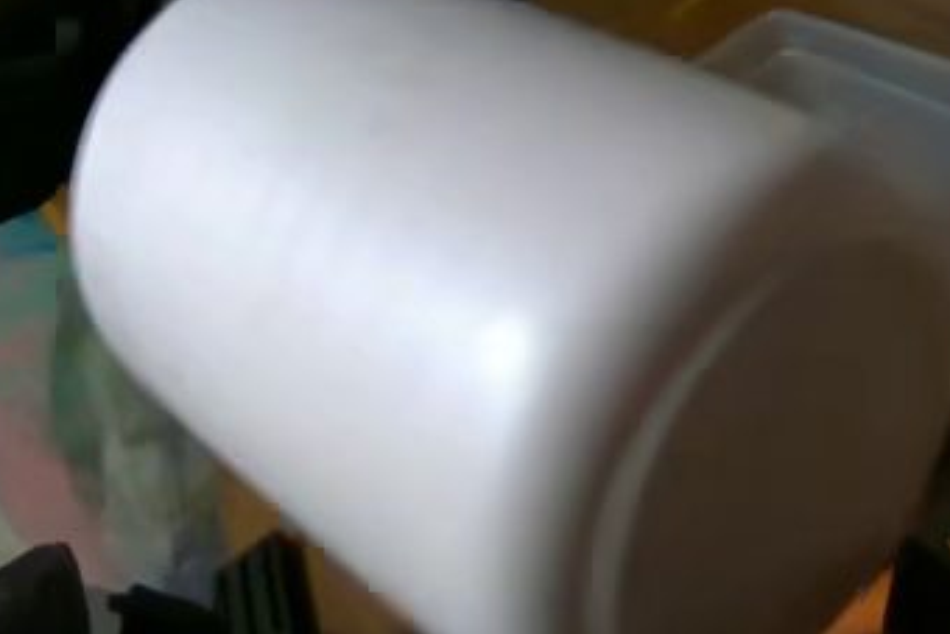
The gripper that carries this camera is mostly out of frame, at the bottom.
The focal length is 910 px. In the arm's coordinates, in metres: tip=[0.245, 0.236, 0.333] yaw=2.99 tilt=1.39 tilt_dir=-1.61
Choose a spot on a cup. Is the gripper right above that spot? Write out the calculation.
Cup: pixel (479, 319)
Where the gripper would land: (492, 619)
Error right in the image ≈ 0.021 m
Error up in the image ≈ -0.002 m
Image right, in the arm's axes = (cos(yaw), sin(yaw)) = (cos(2.99), sin(2.99)) = (-0.989, 0.151)
Image up, in the arm's axes = (-sin(yaw), cos(yaw)) = (-0.151, -0.989)
Move = error right × image right + error up × image up = 0.021 × (-0.989, 0.151) + (-0.002) × (-0.151, -0.989) = (-0.020, 0.005) m
Goal = tip + move = (0.245, 0.236) + (-0.020, 0.005) = (0.225, 0.241) m
Length of the move = √((-0.020)² + 0.005²) = 0.021 m
Lined up (within 0.02 m)? 0.021 ≥ 0.02, so no
